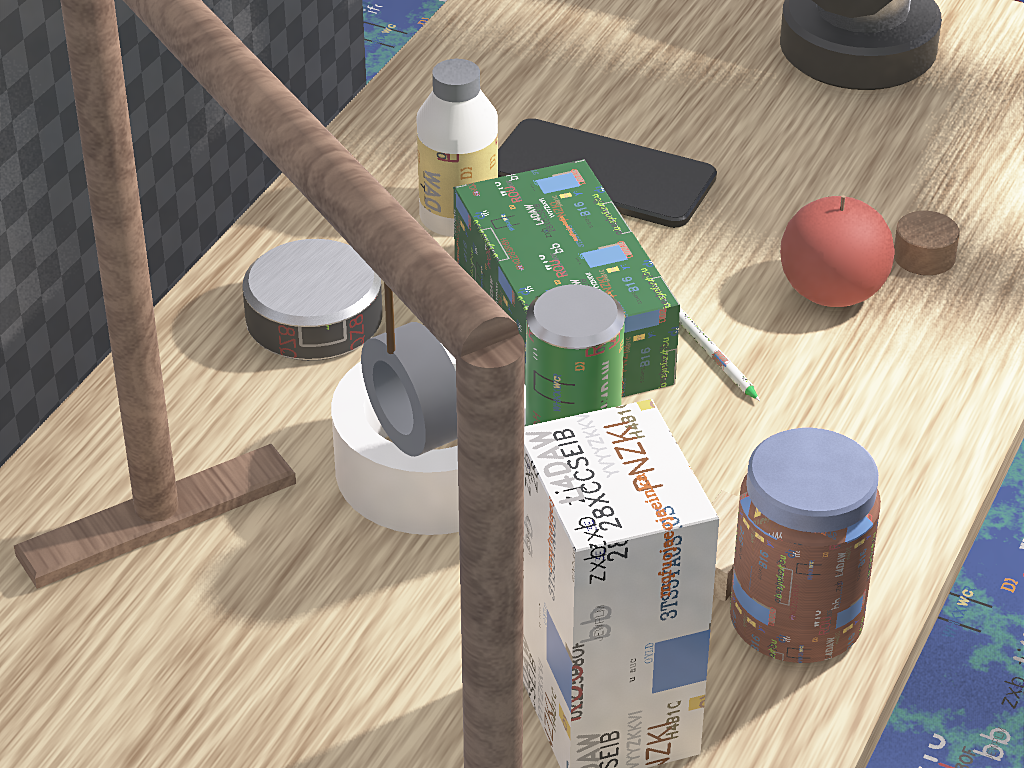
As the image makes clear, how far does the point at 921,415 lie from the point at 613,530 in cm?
37.4

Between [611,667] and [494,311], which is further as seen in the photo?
[611,667]

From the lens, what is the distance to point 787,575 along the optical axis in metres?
1.201

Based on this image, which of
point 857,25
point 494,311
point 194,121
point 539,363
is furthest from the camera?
point 194,121

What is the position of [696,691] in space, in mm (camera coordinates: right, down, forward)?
(92, 153, 1166)

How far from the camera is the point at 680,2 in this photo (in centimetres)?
174.8

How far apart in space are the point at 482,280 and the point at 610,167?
0.172 meters

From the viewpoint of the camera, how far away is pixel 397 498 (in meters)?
1.307

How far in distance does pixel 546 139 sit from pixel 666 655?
0.549m

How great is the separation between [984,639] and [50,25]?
102.3 centimetres

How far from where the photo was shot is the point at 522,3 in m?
1.747

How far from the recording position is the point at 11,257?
5.435ft

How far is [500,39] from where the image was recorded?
5.608 feet

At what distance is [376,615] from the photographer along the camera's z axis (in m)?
1.274

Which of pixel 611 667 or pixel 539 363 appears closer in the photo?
pixel 611 667

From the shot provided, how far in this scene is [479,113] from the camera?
148.2 cm

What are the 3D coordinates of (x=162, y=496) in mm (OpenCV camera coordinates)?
(-194, 62, 1302)
